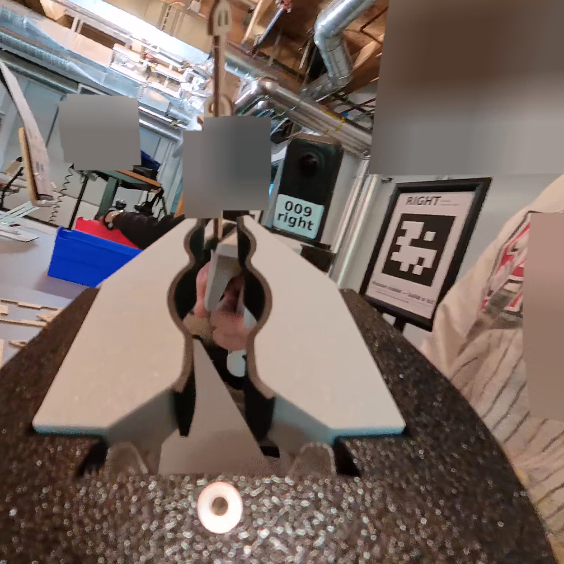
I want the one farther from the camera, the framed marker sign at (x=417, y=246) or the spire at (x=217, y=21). framed marker sign
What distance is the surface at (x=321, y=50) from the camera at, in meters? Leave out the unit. 2.944
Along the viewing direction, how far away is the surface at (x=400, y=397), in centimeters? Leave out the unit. 7.6
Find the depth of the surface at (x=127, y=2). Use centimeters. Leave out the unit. 291.6
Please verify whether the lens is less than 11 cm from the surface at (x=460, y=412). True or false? True
